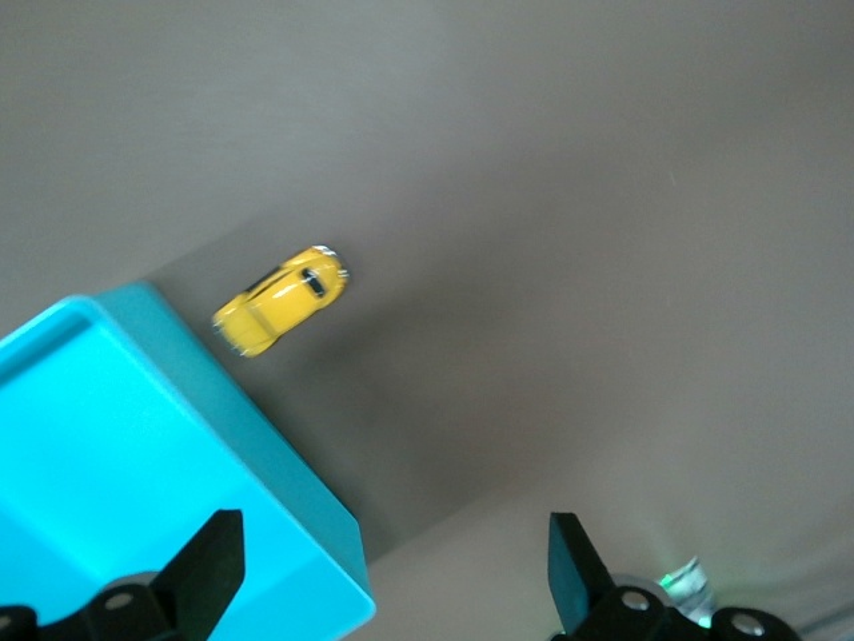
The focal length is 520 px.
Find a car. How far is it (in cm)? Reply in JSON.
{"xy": [279, 301], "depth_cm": 35.8}
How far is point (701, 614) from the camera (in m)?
0.560
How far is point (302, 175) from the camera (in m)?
0.361
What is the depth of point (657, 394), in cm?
46.5
